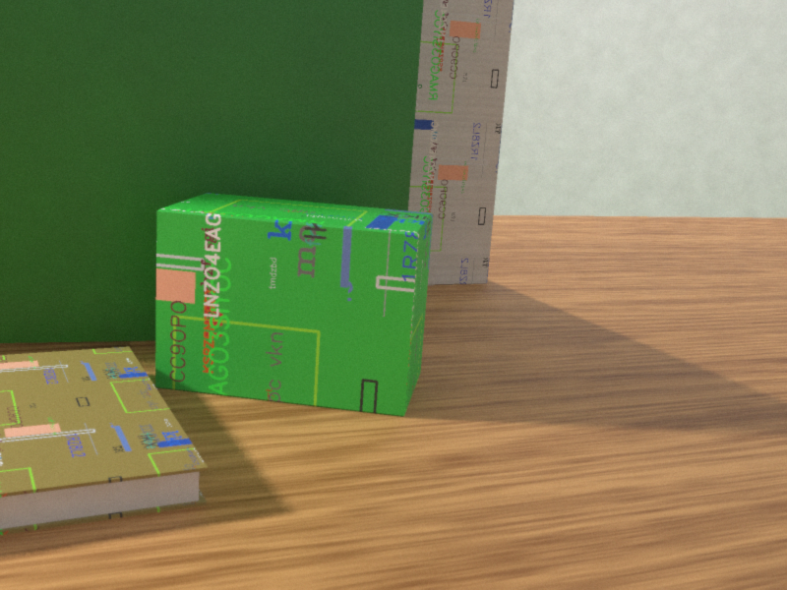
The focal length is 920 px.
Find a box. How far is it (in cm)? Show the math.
Pixel: (291, 301)
Endpoints: (278, 401), (296, 200)
Apparent span = √((296 - 278)² + (401 - 200)²) = 202 px
True span ≈ 8.0 cm
Depth = focal length × true span / apparent span = 920 × 8.0 / 202 = 36.4 cm
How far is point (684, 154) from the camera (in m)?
3.308
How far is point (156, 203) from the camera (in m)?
0.387
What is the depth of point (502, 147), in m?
3.747
